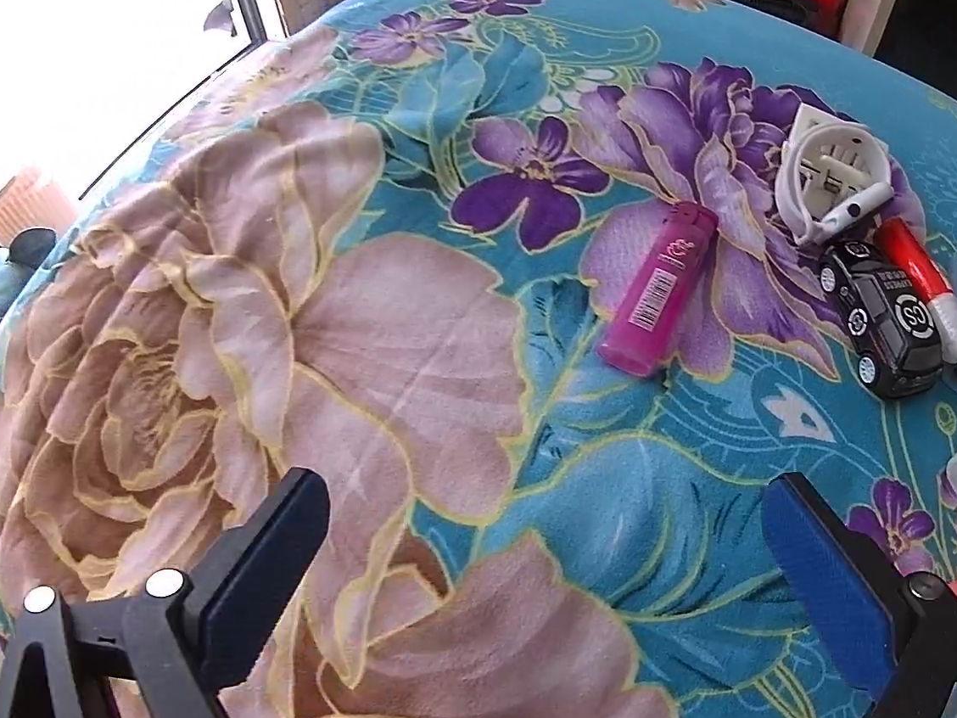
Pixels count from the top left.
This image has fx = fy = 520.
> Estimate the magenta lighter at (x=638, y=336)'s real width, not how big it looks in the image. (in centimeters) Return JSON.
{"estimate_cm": 2.0}
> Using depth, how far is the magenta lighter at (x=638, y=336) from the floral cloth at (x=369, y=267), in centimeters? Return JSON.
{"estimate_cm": 10.2}
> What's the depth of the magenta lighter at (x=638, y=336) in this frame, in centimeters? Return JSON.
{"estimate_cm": 16.8}
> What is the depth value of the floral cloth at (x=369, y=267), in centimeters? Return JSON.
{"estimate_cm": 18.9}
